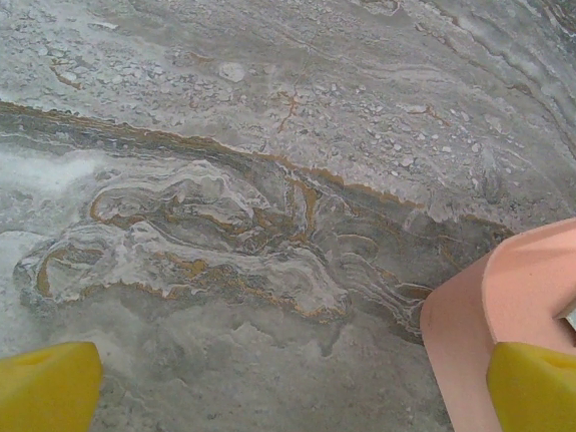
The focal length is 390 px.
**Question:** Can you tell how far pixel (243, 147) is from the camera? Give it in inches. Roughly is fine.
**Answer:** It's about 6 in away.

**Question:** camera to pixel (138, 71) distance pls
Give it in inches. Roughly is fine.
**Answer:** It's 6 in away.

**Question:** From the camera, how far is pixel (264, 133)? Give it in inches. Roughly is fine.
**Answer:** It's roughly 6 in from the lens.

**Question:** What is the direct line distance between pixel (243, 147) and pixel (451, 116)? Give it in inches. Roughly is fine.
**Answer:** I'd say 4 in.

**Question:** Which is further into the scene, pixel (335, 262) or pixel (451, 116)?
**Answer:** Pixel (451, 116) lies farther out.

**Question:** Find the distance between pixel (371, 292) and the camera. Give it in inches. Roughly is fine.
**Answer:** Pixel (371, 292) sits about 6 in away.

